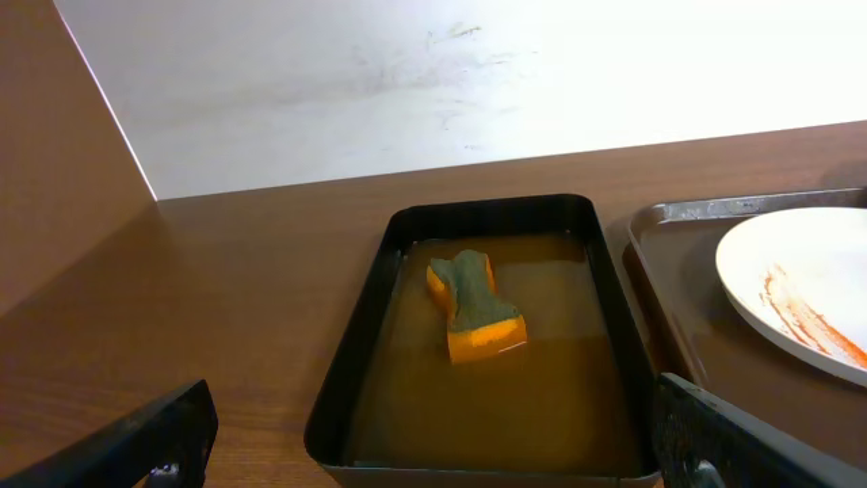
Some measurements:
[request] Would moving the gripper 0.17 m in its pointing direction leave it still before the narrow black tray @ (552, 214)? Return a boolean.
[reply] True
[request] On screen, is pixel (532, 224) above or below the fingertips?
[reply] In the image, pixel (532, 224) is above the fingertips.
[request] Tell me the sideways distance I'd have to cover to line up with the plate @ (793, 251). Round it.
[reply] Around 0.29 m to the right.
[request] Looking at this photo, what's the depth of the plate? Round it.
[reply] Estimated at 0.35 m.
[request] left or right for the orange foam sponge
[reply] Going by the photo, right.
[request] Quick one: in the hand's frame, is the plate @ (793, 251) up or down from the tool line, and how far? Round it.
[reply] For the arm to point straight at the plate @ (793, 251), its up/down shift in the gripper's frame is 0.09 m down.
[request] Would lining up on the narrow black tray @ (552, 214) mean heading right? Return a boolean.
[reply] True
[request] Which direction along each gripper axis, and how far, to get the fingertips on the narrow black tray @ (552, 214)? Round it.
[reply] It's 0.11 m to the right, 0.09 m down and 0.32 m forward in the gripper's frame.
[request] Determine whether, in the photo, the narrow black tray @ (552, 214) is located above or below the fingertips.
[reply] In the photo, the narrow black tray @ (552, 214) is above the fingertips.
